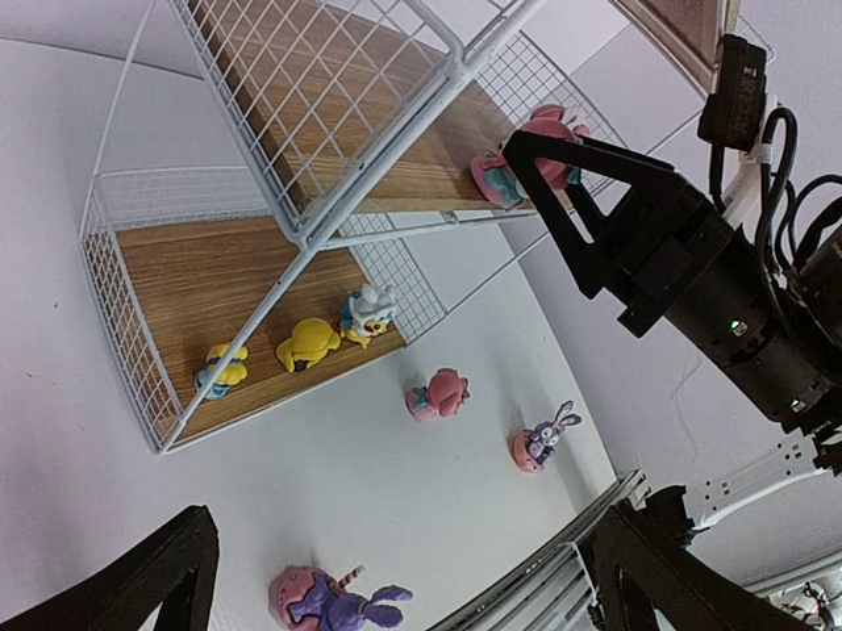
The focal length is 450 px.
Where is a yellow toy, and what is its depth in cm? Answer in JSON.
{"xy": [313, 338], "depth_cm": 35.5}
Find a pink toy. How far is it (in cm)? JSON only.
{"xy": [497, 184], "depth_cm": 22.6}
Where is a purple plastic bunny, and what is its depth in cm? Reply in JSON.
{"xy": [340, 611], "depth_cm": 25.8}
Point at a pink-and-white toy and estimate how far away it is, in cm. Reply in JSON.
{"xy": [533, 446], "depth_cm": 53.5}
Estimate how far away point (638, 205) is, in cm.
16.6
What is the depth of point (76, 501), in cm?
22.0
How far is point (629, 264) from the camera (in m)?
0.17
